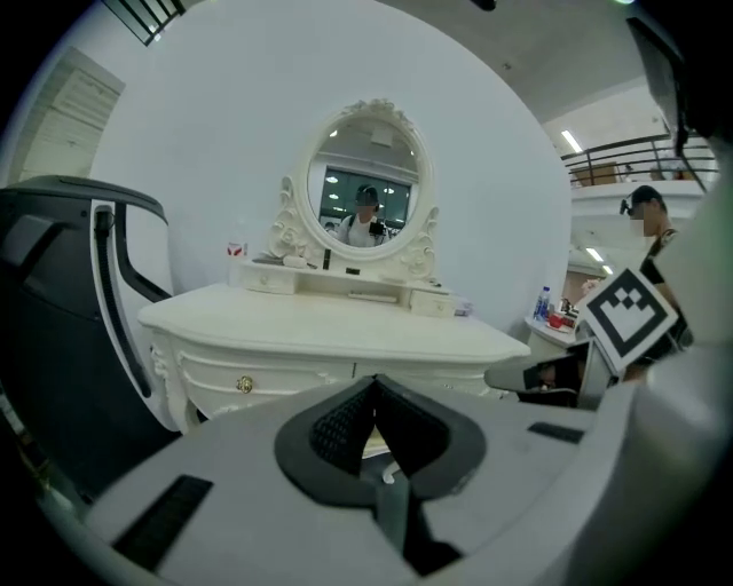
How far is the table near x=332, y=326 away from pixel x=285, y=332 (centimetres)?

10.0 cm.

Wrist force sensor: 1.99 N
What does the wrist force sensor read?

The wrist force sensor reads 1.99 N.

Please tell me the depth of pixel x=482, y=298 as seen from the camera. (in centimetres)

79.4 cm.

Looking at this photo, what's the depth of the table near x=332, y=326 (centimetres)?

36.4 cm.

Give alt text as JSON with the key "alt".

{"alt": "Fisheye view over a black-tipped gripper facing an ornate white dressing table with an oval mirror"}

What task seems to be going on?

Using a gripper at a dressing table

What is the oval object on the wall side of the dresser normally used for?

Seeing your reflection

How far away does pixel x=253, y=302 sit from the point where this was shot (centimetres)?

40.2 cm.

